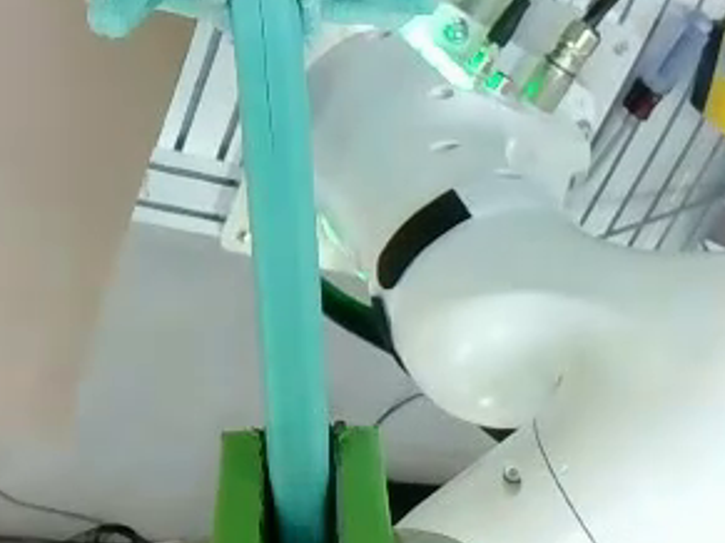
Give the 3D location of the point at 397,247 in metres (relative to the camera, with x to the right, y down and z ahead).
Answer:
(0.017, -0.011, 0.432)

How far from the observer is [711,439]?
289mm

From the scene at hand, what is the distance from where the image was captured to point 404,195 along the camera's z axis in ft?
1.472

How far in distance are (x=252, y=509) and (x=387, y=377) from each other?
1.682 metres

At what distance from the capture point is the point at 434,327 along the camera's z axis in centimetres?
40.2

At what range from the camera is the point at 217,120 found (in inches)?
22.57

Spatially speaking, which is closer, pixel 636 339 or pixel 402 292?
pixel 636 339

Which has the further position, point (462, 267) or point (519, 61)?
point (519, 61)

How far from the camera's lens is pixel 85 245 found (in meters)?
0.443

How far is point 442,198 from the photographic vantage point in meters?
0.435

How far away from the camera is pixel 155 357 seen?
163.9 centimetres

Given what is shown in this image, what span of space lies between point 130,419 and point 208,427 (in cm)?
15.8

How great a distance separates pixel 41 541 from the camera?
187.6cm

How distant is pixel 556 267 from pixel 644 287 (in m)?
0.047

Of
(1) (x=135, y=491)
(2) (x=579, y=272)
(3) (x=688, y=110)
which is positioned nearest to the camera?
(2) (x=579, y=272)

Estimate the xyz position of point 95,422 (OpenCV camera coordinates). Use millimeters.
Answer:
(-514, 299, 1699)

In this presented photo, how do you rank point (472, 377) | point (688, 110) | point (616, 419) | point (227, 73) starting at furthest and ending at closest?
1. point (688, 110)
2. point (227, 73)
3. point (472, 377)
4. point (616, 419)

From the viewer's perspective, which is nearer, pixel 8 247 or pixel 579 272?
pixel 579 272

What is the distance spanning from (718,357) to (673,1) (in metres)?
0.398

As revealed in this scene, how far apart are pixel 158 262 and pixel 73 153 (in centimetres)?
112.8

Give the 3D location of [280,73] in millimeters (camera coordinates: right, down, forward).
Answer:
(-11, -28, 124)

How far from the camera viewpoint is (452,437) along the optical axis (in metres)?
1.955

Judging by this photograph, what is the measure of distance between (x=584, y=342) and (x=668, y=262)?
0.045 meters
